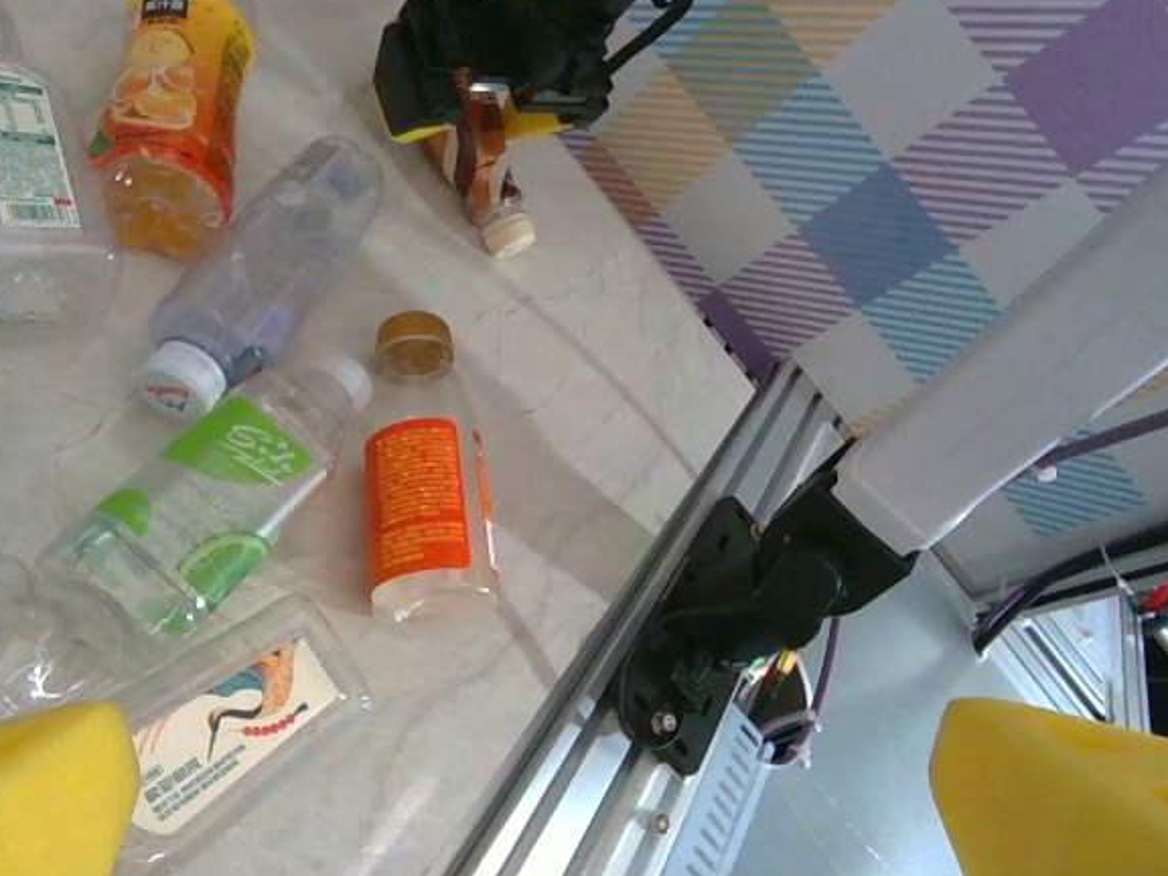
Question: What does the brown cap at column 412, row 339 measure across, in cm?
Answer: Approximately 3.8 centimetres.

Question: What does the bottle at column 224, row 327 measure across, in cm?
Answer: Approximately 4.9 centimetres.

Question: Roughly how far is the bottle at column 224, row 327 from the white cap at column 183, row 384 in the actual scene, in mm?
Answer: 31 millimetres

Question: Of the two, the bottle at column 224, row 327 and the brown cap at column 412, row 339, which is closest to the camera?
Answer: The bottle, by the look of it.

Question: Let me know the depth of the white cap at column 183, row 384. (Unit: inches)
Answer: It's about 12.8 inches away.

